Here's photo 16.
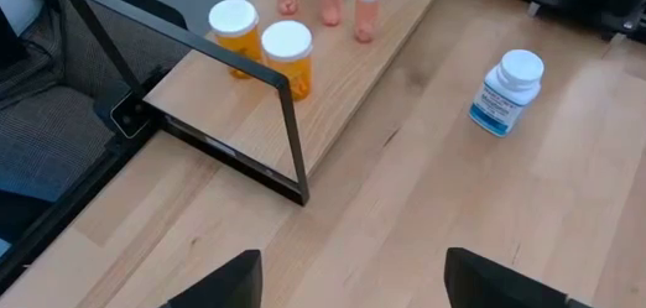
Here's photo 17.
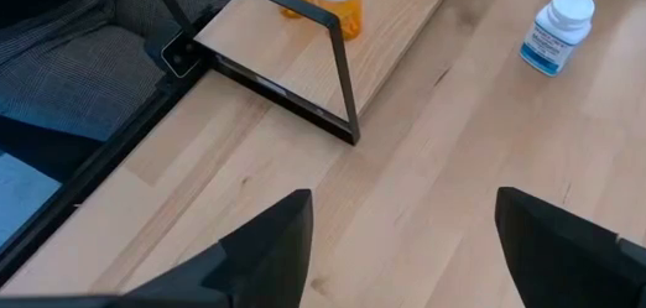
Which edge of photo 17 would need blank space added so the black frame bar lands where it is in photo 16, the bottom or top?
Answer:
top
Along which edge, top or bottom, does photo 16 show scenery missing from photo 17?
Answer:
top
